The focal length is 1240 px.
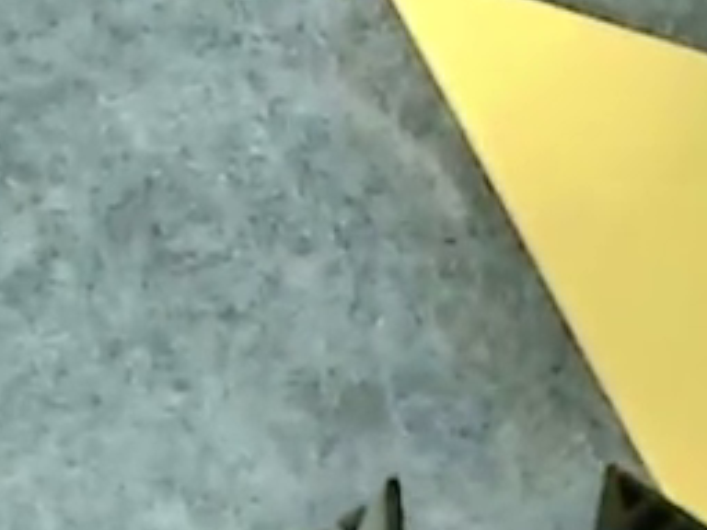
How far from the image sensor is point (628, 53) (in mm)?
150

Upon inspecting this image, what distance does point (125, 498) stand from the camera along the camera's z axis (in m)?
0.16

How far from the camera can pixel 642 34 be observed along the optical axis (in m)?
0.16

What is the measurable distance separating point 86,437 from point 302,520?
1.14 inches

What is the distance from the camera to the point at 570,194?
5.97 inches

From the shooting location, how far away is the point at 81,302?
6.46 inches

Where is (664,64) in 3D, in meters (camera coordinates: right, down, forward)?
(0.037, -0.024, 0.150)

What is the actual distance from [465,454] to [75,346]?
0.05 metres

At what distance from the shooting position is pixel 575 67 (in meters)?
0.15

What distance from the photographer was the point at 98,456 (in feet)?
0.54

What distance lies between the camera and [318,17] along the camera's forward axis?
0.527 feet

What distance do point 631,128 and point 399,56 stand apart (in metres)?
0.03

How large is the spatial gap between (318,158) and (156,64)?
23mm

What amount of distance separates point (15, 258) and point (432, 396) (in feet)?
0.18

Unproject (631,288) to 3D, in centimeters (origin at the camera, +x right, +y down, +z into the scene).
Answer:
(3.4, 0.3, 15.0)

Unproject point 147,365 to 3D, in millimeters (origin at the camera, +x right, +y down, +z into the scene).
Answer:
(-26, 13, 163)

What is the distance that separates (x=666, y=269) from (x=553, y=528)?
37 millimetres

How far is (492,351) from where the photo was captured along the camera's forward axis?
15.8cm
